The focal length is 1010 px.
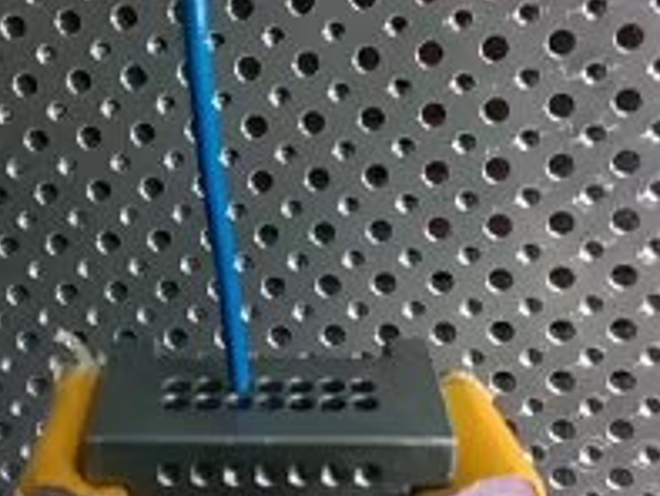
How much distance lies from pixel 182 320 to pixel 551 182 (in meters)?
0.14

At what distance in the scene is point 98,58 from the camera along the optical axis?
13.45 inches

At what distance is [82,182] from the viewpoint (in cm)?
35.9

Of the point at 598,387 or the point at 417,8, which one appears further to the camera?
the point at 598,387

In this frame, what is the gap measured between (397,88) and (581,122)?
60mm

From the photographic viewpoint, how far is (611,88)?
32.7cm

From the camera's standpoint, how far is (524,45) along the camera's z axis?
0.33 meters

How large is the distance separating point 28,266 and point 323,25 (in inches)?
5.68

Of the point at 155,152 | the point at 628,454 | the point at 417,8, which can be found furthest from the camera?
the point at 628,454

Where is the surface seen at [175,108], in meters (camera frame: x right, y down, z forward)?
(-0.053, -0.048, 0.345)

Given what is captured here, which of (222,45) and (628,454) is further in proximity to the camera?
(628,454)

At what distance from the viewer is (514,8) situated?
12.64 inches

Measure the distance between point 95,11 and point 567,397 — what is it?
0.21m

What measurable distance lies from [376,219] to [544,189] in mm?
57

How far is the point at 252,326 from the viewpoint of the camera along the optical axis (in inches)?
14.72

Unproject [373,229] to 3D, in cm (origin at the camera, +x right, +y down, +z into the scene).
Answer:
(1.5, -0.7, 35.8)

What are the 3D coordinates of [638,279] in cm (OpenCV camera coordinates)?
(10.4, 1.1, 35.0)

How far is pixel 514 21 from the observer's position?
323mm

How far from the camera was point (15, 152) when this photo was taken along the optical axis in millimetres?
357

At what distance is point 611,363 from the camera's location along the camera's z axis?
0.36m

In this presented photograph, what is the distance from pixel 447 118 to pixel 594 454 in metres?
0.14

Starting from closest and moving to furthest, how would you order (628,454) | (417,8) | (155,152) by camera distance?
(417,8)
(155,152)
(628,454)
